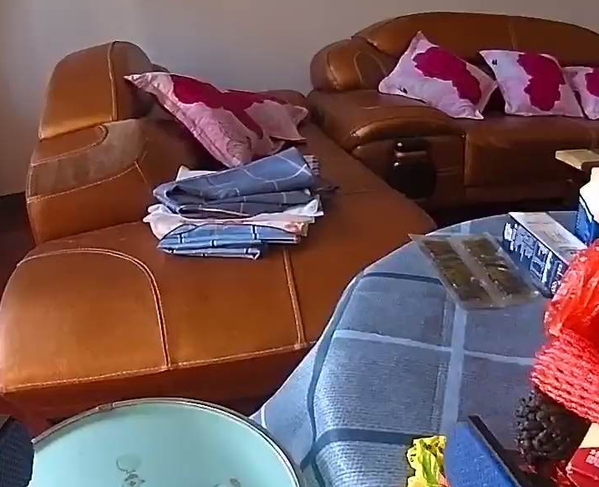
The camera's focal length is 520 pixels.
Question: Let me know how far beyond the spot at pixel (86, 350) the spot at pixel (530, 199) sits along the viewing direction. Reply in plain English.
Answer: Around 1.24 metres deeper.

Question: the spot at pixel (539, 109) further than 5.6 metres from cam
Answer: No

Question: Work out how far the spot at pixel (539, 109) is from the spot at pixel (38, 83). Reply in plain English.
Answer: Roughly 2.53 metres in a straight line.

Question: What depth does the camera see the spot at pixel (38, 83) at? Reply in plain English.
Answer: I'd estimate 2.39 metres.

